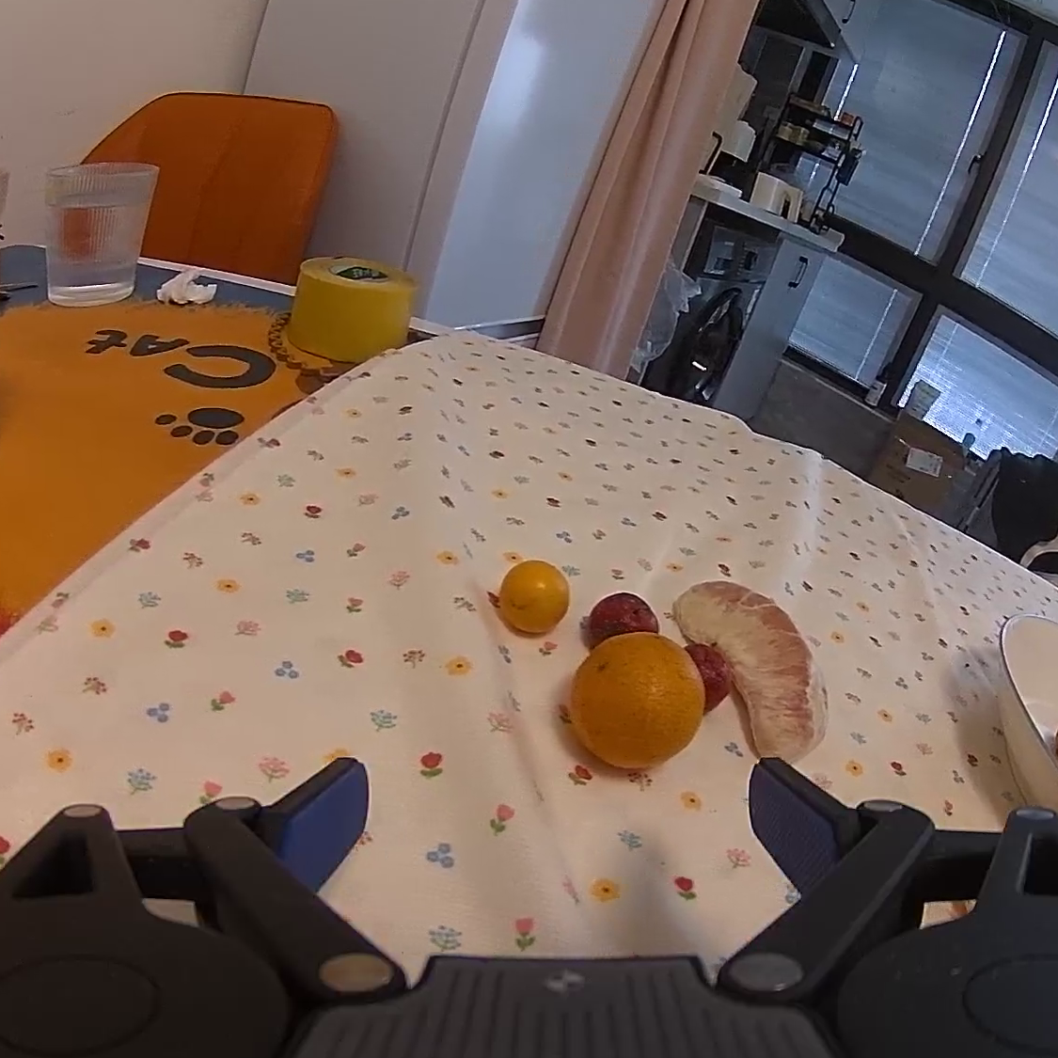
> If the photo were a map with north at the top, would the yellow tape roll be north of the peeled pomelo segment? Format: JSON
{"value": "yes"}
> To get the yellow tape roll sharp after focusing on the peeled pomelo segment, would the focus have to move closer in? Format: JSON
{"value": "no"}
> Flicking between left and right images of a stereo camera here, which would appear to jump less: the peeled pomelo segment or the yellow tape roll? Format: JSON
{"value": "the yellow tape roll"}
> For someone behind the camera facing the same way, is the peeled pomelo segment on their right-hand side? Format: JSON
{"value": "yes"}
> If the image were flipped only top to bottom, which side of the yellow tape roll would the peeled pomelo segment be on, right or left? Format: JSON
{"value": "right"}
> To tow the yellow tape roll further from the centre of the photo, which side of it should the rope be tied to, left or right? Format: JSON
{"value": "left"}
